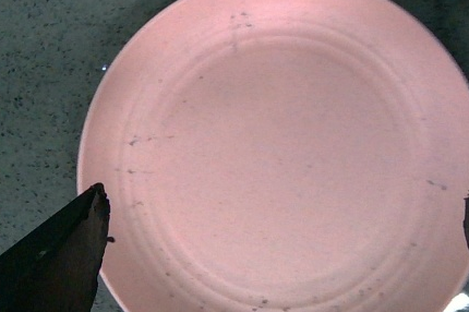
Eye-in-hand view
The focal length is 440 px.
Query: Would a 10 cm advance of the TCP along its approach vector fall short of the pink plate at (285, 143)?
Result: Yes.
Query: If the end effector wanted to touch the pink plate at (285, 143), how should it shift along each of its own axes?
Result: Right 1.5 cm / down 7.8 cm / forward 13.7 cm.
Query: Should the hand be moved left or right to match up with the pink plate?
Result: right
